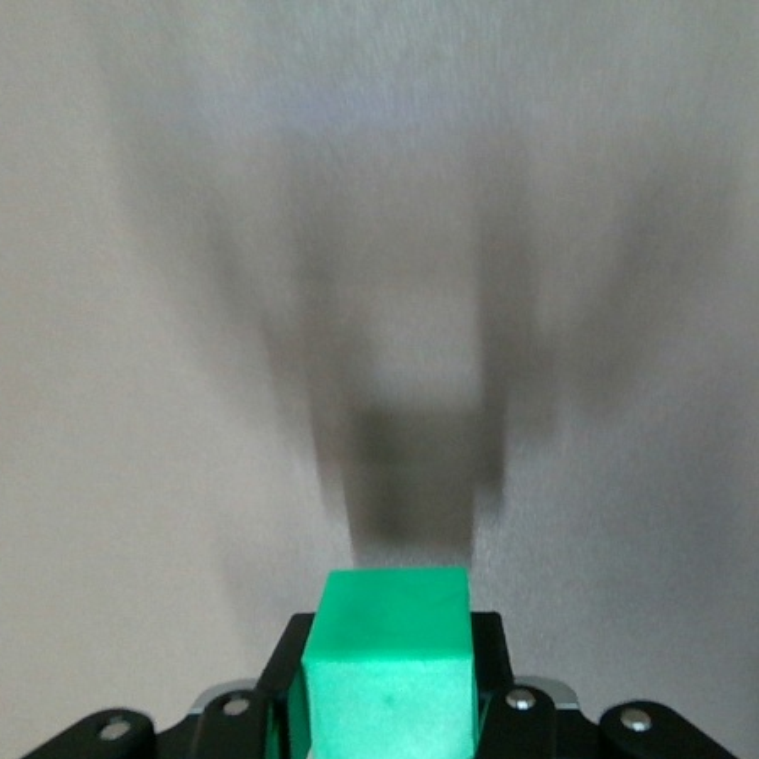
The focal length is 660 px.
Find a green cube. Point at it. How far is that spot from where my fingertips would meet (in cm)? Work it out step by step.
Where the fingertips would meet: pixel (395, 646), depth ≈ 16.4 cm
Green cube: pixel (387, 658), depth ≈ 12.4 cm
Ahead = object depth − fingertip depth = 12.4 − 16.4 = -4.0 cm
Right of the fingertips ≈ 0.1 cm
Down from the fingertips ≈ -1.2 cm
Total distance = √(ahead² + right² + down²) = √((-4.0)² + 0.1² + (-1.2)²) = 4.2 cm
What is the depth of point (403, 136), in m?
0.150
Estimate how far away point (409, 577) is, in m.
0.151
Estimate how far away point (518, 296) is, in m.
0.163
